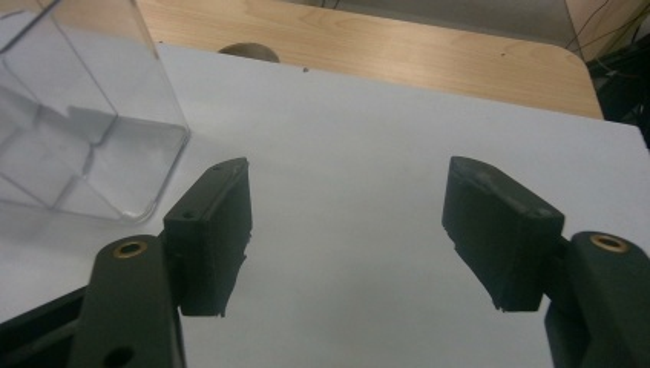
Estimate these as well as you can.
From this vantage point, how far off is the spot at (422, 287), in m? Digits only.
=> 0.14
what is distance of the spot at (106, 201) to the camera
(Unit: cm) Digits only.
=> 15
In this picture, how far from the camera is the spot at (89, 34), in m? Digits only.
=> 0.11
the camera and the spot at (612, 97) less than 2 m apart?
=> Yes.
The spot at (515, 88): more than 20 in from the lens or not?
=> No.
